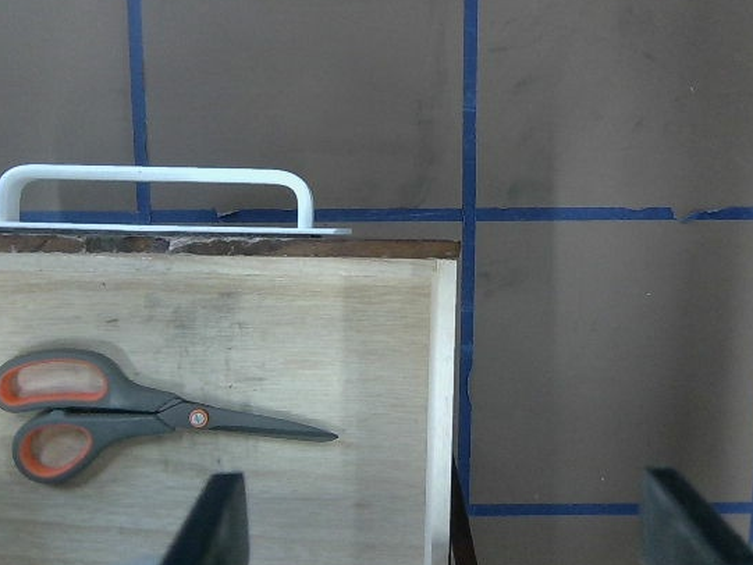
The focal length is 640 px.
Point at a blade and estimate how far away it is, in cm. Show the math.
Pixel: (189, 414)
Edge pixels: (160, 412), (320, 428)
Size in pixels = sqrt((320 - 160)^2 + (428 - 412)^2) = 161 px
Actual size ≈ 9.2 cm
Depth = focal length * actual size / size in pixels = 640 * 9.2 / 161 = 36.6 cm
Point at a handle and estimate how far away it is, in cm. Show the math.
Pixel: (70, 377)
Edge pixels: (84, 351), (84, 408)
Size in pixels = 408 - 351 = 57 px
Actual size ≈ 3.3 cm
Depth = focal length * actual size / size in pixels = 640 * 3.3 / 57 = 37.1 cm
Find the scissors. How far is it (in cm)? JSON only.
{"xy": [91, 407], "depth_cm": 36.8}
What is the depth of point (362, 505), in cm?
38.1
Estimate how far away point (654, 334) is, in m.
0.50
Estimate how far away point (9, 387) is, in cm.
37.2
